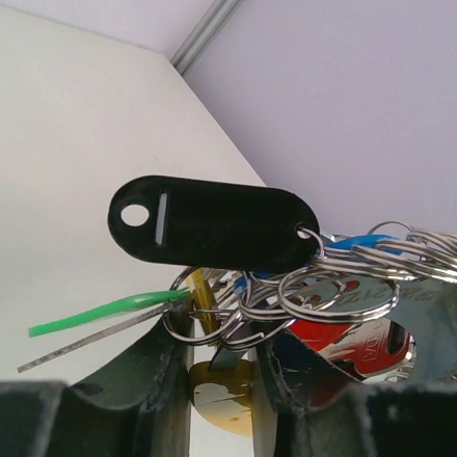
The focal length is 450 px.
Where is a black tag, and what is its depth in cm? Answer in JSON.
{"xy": [219, 225], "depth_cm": 9.9}
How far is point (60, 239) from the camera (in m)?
0.39
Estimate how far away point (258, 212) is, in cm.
10.1
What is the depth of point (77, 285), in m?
0.38
